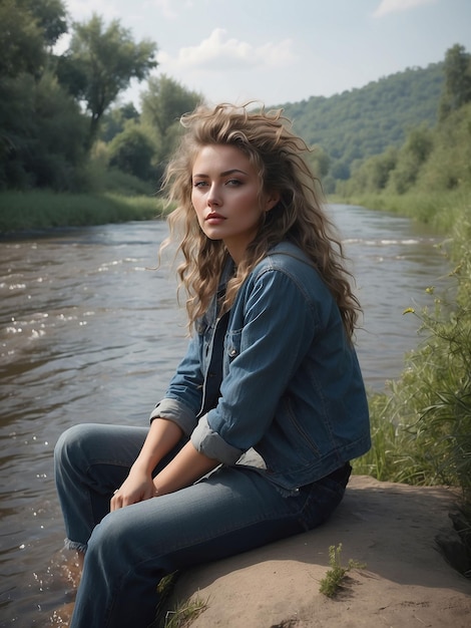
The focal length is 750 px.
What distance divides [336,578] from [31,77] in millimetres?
28207

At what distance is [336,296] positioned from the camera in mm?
2344

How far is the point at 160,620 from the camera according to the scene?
2.08m

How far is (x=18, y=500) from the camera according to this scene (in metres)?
3.61

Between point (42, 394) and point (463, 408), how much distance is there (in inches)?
133

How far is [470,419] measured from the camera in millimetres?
2912

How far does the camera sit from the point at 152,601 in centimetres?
204

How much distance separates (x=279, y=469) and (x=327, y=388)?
0.27m

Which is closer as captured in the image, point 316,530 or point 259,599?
point 259,599

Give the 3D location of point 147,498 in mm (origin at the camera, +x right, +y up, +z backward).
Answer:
(-256, -537, -2203)

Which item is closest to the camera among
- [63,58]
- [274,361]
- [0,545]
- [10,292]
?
[274,361]

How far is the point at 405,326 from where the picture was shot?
302 inches

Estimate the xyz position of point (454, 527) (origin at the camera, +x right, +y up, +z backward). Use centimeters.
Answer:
(71, -69, -246)

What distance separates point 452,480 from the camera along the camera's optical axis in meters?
2.96

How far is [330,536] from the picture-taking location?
2158mm

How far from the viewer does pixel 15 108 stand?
23.8 meters

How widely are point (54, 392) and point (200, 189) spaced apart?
3.40 metres

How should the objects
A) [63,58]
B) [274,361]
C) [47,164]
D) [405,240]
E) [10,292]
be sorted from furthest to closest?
[63,58] > [47,164] > [405,240] > [10,292] > [274,361]

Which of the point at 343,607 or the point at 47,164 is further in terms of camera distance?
the point at 47,164

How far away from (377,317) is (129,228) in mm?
18058

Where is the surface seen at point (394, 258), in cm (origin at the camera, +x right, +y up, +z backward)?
(299, 105, -1417)

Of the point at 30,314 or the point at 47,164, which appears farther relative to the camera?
the point at 47,164

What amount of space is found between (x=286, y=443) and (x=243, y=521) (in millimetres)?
250
